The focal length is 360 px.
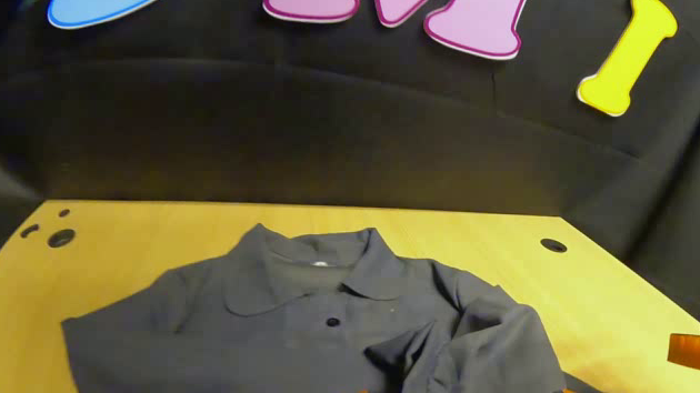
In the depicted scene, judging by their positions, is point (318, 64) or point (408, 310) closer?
point (408, 310)

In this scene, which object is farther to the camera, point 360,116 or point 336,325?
point 360,116

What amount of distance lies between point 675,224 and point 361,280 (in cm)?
68.5

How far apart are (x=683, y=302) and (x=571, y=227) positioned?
1.106ft

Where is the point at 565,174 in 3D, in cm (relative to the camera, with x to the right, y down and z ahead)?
(42.2, -6.1, 61.6)

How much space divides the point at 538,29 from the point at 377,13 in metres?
0.24

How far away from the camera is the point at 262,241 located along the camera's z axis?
1.453 feet

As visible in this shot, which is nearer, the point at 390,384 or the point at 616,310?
the point at 390,384

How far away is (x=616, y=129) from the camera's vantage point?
55.3cm

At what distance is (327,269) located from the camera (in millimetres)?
427

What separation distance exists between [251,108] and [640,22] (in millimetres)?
665

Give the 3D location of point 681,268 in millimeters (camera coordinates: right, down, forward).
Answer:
(691, 156, 495)

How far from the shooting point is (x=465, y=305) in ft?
1.24

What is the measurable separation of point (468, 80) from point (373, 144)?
17.8cm

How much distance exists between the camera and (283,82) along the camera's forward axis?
46.0 centimetres

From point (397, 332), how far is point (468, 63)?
418mm

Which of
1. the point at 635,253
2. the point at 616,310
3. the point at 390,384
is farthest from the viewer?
the point at 635,253

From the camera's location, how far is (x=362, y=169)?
22.39 inches

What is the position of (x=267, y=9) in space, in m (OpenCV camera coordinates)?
(-0.127, -0.267, 0.389)

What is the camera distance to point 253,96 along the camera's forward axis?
0.47 metres

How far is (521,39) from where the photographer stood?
1.446 ft

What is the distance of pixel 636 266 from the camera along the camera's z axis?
0.61m

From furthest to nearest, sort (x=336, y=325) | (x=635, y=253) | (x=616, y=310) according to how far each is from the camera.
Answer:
1. (x=635, y=253)
2. (x=616, y=310)
3. (x=336, y=325)
